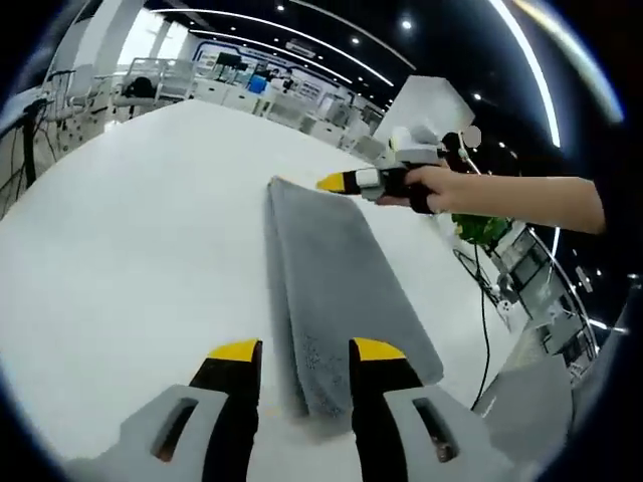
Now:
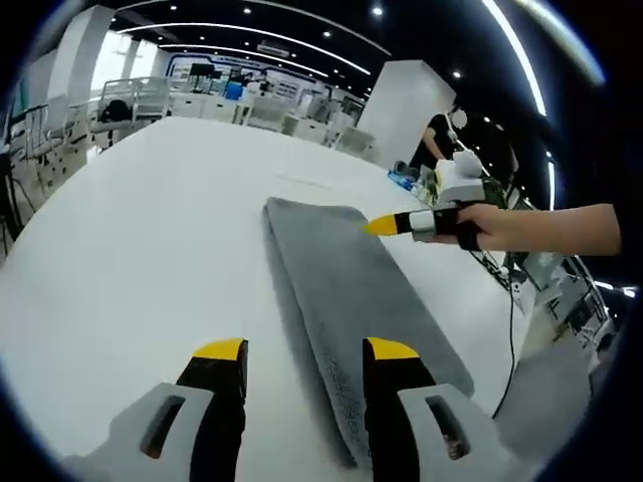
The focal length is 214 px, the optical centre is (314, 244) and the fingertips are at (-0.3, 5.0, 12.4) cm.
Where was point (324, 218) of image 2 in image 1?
[322, 202]
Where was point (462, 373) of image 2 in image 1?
[433, 358]
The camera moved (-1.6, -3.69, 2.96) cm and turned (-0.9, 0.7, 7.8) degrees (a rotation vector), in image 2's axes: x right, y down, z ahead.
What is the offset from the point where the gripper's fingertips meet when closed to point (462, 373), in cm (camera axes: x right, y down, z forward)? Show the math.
Match in image 1: (433, 358)
Lens distortion: too large to triangulate
Depth ≈ 17.5 cm
Right of the camera ≈ 18.0 cm
Down from the camera ≈ 15.7 cm
Offset = (right, down, depth) - fingertips = (18.0, 15.7, 17.5) - (-0.3, 5.0, 12.4) = (18.3, 10.7, 5.1) cm
Between the fingers? no
